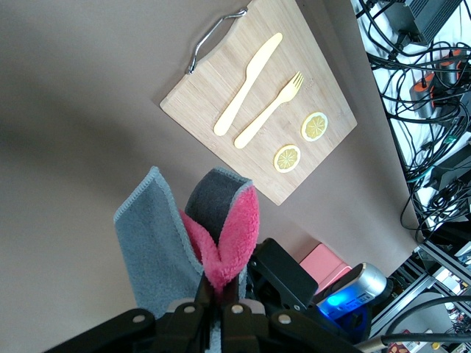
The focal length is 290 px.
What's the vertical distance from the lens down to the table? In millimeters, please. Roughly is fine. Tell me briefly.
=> The camera is at 398 millimeters.
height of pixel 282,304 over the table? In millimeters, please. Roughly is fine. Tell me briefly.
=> Its height is 272 millimeters.
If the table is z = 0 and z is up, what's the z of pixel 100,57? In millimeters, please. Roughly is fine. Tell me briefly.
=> It's 0 millimeters up.
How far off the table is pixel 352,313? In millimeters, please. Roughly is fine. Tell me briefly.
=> It's 293 millimeters up.
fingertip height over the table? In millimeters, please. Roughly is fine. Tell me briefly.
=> The drop is 303 millimeters.
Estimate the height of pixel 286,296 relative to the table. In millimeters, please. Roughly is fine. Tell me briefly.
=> It's 271 millimeters up.
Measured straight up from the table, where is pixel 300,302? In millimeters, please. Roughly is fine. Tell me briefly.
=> It's 282 millimeters up.
